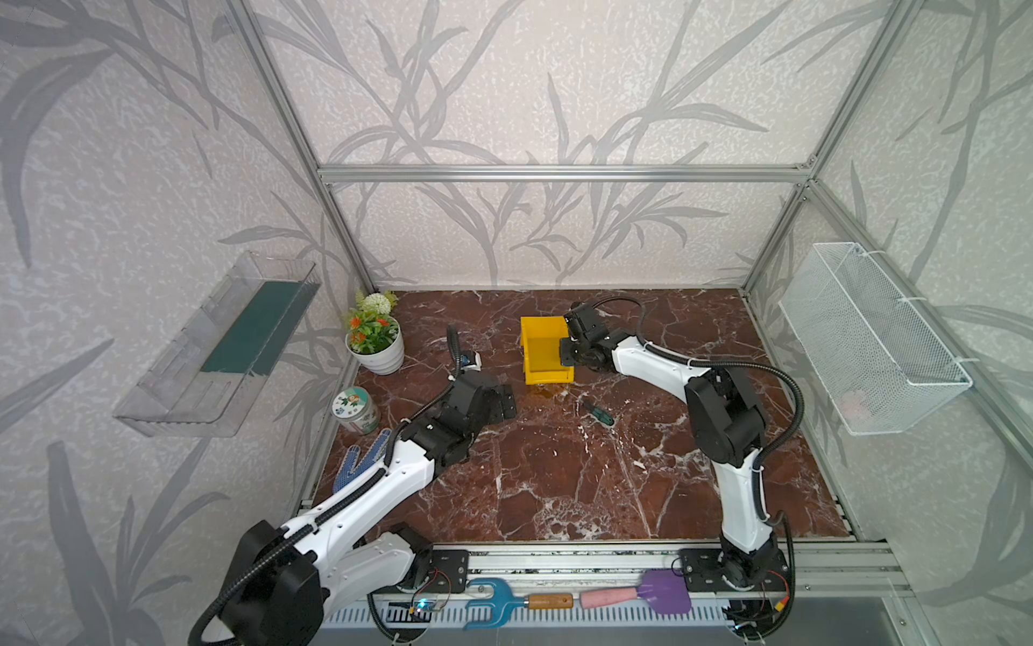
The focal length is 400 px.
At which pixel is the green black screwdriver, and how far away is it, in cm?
(604, 414), 94.3 cm
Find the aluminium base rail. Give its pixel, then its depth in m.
(509, 579), 0.753 m
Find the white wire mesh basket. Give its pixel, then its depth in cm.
(898, 380), 61.6 cm
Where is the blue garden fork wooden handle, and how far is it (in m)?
(503, 603), 0.702 m
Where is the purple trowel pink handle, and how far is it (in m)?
(665, 591), 0.728 m
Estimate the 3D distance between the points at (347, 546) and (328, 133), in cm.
85.7
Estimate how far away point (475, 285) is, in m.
1.27
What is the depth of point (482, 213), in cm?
108.1
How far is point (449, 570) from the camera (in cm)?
74.6
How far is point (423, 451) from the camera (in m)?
0.55
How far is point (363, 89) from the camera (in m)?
0.84
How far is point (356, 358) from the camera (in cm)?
95.9
